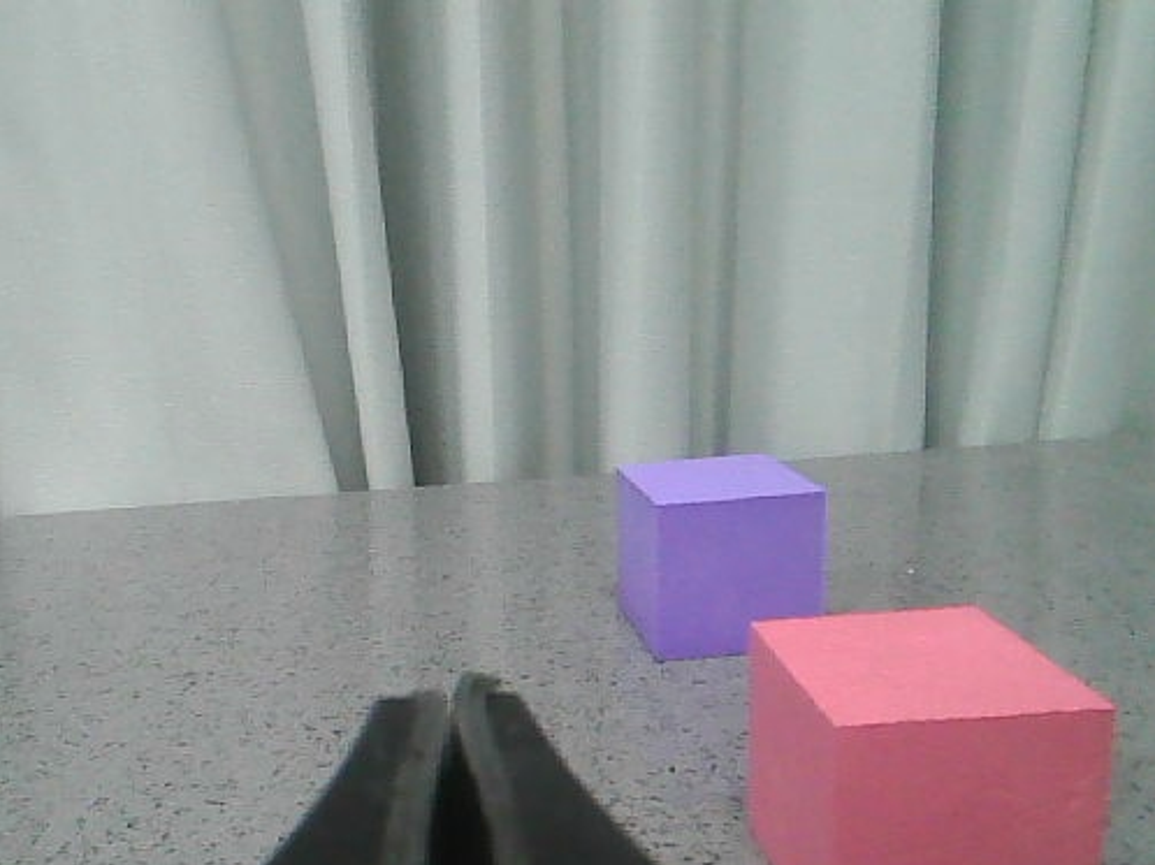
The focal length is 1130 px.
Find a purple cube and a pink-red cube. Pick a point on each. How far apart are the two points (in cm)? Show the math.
Purple cube: pixel (724, 532), depth ≈ 40.3 cm
Pink-red cube: pixel (931, 764), depth ≈ 24.2 cm
Difference in the image plane ≈ 4.5 cm
Depth difference = 40.3 - 24.2 = 16.1 cm
Straight-line distance = sqrt(difference in the image plane^2 + depth difference^2) = sqrt(4.5^2 + 16.1^2) = 16.7 cm
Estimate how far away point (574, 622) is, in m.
0.457
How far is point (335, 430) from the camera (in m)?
0.684
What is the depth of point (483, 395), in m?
0.669
